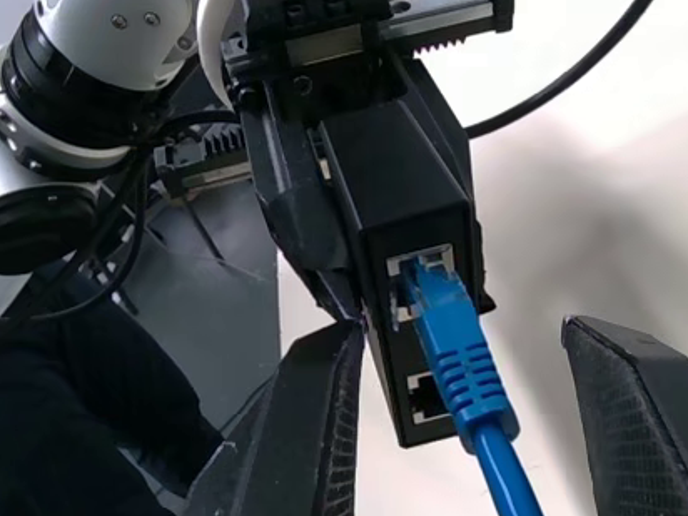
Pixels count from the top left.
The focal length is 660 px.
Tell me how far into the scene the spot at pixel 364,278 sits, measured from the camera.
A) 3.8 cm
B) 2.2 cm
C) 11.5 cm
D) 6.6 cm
C) 11.5 cm
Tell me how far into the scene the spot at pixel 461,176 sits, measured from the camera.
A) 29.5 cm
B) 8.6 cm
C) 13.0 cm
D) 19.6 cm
C) 13.0 cm
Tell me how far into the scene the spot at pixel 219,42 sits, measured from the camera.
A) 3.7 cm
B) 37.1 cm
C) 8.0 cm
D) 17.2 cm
D) 17.2 cm
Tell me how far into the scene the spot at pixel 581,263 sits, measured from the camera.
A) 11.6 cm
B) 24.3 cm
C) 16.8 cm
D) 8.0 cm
B) 24.3 cm
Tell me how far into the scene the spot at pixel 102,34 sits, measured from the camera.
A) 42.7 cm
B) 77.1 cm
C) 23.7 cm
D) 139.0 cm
C) 23.7 cm
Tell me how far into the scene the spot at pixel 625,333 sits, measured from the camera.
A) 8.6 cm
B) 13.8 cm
A) 8.6 cm
